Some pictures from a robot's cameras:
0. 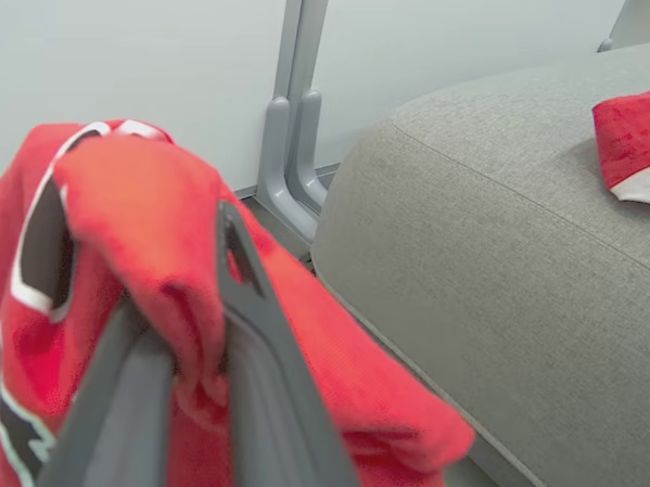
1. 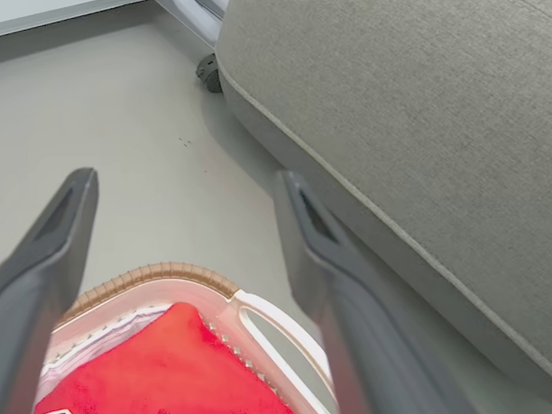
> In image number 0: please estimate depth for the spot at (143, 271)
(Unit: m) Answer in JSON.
{"answer_m": 0.070}
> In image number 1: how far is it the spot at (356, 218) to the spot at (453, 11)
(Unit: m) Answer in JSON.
{"answer_m": 0.223}
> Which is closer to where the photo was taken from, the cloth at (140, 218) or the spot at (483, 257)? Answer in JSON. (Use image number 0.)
{"answer": "cloth at (140, 218)"}
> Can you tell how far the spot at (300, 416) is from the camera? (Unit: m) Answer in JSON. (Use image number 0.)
{"answer_m": 0.068}
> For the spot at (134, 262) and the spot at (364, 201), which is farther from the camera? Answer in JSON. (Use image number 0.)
{"answer": "spot at (364, 201)"}
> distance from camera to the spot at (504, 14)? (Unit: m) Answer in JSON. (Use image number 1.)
{"answer_m": 0.343}
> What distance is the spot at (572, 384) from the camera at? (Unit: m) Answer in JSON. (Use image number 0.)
{"answer_m": 0.485}
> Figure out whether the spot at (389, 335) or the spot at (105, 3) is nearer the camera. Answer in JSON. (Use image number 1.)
{"answer": "spot at (389, 335)"}
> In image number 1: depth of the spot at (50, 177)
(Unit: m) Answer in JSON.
{"answer_m": 0.483}
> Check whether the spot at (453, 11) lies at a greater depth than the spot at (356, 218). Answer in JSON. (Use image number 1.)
{"answer": false}
